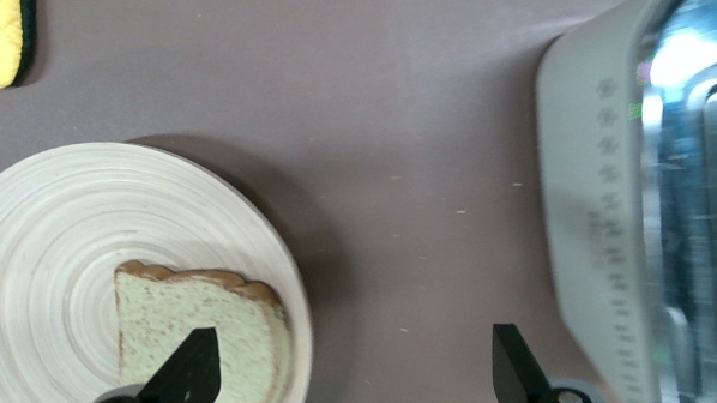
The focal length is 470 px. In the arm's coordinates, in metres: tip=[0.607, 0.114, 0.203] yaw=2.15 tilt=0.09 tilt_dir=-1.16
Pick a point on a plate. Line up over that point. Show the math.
Plate: at (86, 208)
Spot straight below the gripper: (392, 213)
Offset right in the picture ≈ -0.239 m
Offset up in the picture ≈ 0.008 m
Picture right, in the arm's axes = (cos(yaw), sin(yaw)) = (cos(2.15), sin(2.15)) = (-0.547, 0.837)
Picture up, in the arm's axes = (-sin(yaw), cos(yaw)) = (-0.837, -0.547)
Move = offset right × picture right + offset up × picture up = -0.239 × (-0.547, 0.837) + 0.008 × (-0.837, -0.547) = (0.124, -0.204) m
Target = tip + move = (0.607, 0.114) + (0.124, -0.204) = (0.731, -0.090) m
Distance to move = √(0.124² + (-0.204)²) = 0.239 m
Already lined up (within 0.02 m)? 0.239 ≥ 0.02, so no
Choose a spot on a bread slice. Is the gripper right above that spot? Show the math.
Bread slice: at (163, 304)
Spot straight below the gripper: (392, 213)
Offset right in the picture ≈ -0.178 m
Offset up in the picture ≈ -0.065 m
Picture right, in the arm's axes = (cos(yaw), sin(yaw)) = (cos(2.15), sin(2.15)) = (-0.547, 0.837)
Picture up, in the arm's axes = (-sin(yaw), cos(yaw)) = (-0.837, -0.547)
Move = offset right × picture right + offset up × picture up = -0.178 × (-0.547, 0.837) + (-0.065) × (-0.837, -0.547) = (0.152, -0.113) m
Target = tip + move = (0.607, 0.114) + (0.152, -0.113) = (0.759, 0.001) m
Distance to move = √(0.152² + (-0.113)²) = 0.189 m
Lined up (within 0.02 m)? 0.189 ≥ 0.02, so no
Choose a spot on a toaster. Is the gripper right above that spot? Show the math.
Toaster: at (651, 91)
Spot straight below the gripper: (392, 213)
Offset right in the picture ≈ 0.112 m
Offset up in the picture ≈ 0.084 m
Picture right, in the arm's axes = (cos(yaw), sin(yaw)) = (cos(2.15), sin(2.15)) = (-0.547, 0.837)
Picture up, in the arm's axes = (-sin(yaw), cos(yaw)) = (-0.837, -0.547)
Move = offset right × picture right + offset up × picture up = 0.112 × (-0.547, 0.837) + 0.084 × (-0.837, -0.547) = (-0.132, 0.048) m
Target = tip + move = (0.607, 0.114) + (-0.132, 0.048) = (0.475, 0.162) m
Distance to move = √((-0.132)² + 0.048²) = 0.140 m
Lined up (within 0.02 m)? 0.140 ≥ 0.02, so no
